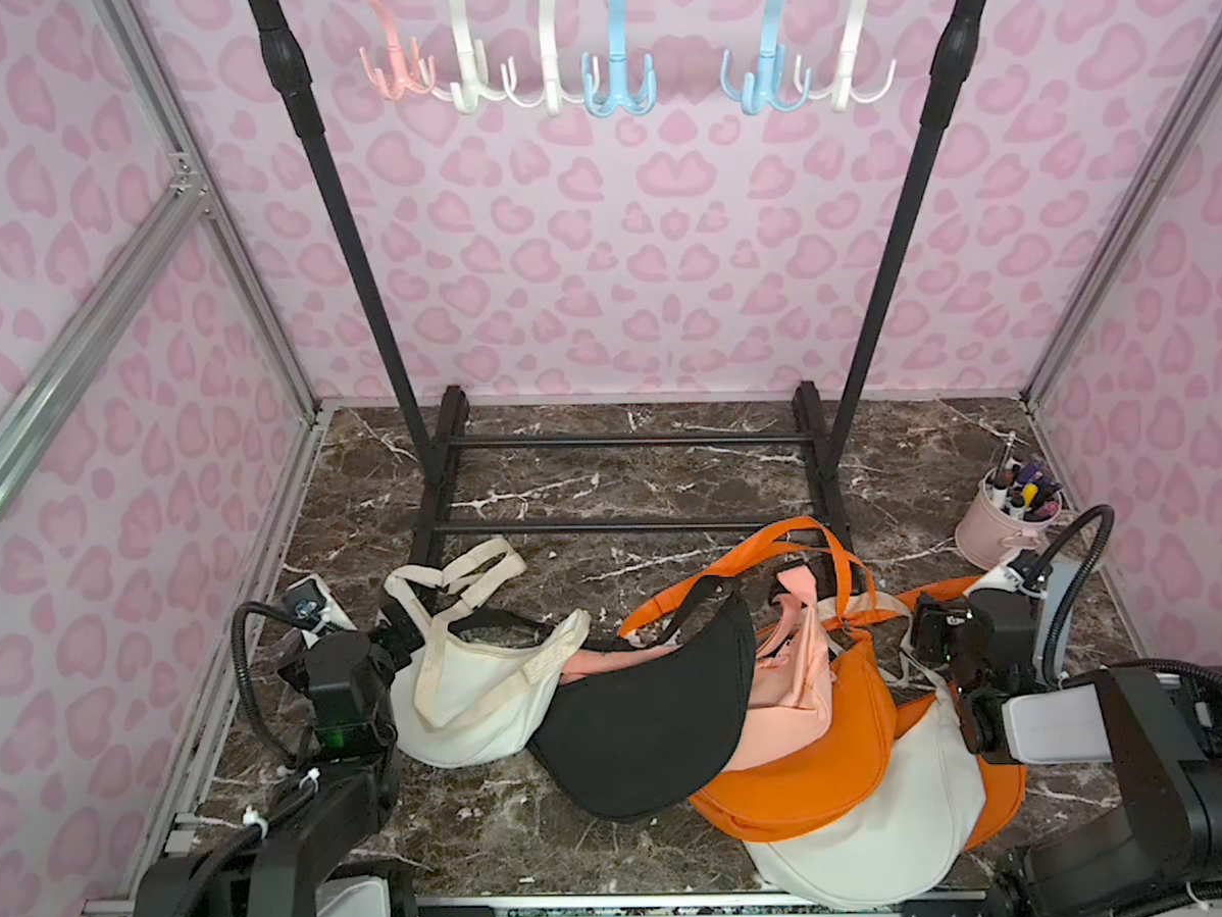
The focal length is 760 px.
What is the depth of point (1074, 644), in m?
0.954
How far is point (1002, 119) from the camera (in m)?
0.931
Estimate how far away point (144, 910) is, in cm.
43.3
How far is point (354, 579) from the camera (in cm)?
102.6
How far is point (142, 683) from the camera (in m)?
0.883
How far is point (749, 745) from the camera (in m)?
0.799
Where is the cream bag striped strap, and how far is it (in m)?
(456, 699), 0.898 m
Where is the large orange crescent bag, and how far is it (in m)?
(1004, 783), 0.799 m
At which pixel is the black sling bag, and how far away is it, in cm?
(634, 731), 85.4 cm
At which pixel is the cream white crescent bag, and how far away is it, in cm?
(922, 819), 78.6 cm
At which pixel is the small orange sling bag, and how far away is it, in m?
(834, 791), 0.791 m
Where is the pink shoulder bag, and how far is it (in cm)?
(792, 697), 82.0 cm
